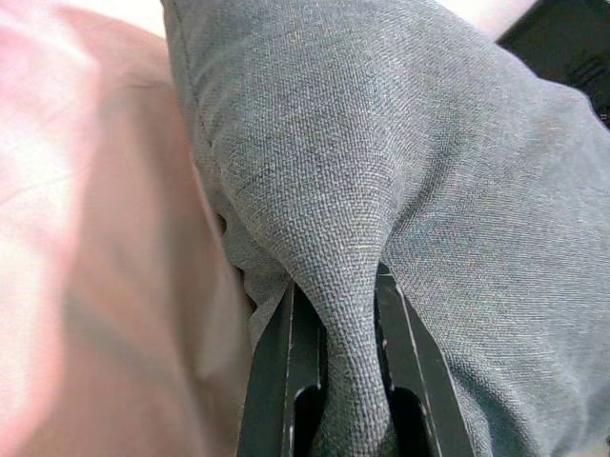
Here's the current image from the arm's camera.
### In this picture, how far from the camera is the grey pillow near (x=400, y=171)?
Around 10.0 centimetres.

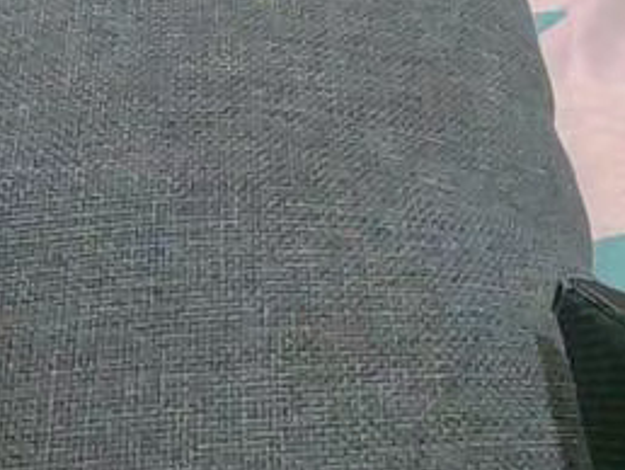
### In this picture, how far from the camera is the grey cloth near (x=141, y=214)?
Around 12.3 centimetres.

